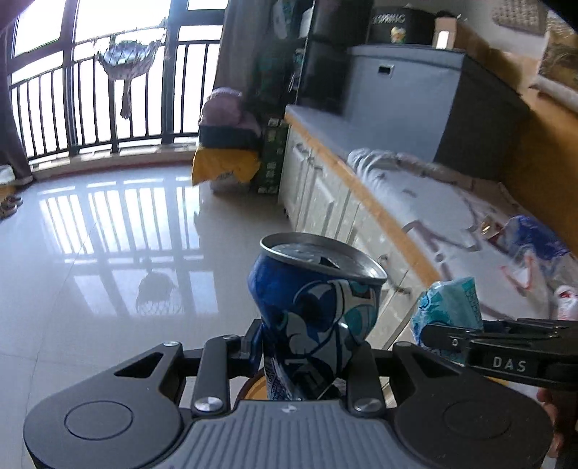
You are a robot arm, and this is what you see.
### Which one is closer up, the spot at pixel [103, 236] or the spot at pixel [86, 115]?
spot at pixel [103, 236]

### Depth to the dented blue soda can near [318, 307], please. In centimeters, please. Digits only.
8.5

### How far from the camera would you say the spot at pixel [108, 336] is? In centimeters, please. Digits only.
69.7

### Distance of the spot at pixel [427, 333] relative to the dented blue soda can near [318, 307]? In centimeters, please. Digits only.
15.3

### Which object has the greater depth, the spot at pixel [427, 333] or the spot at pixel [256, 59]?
spot at pixel [256, 59]

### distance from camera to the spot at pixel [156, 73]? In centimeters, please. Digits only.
132.8

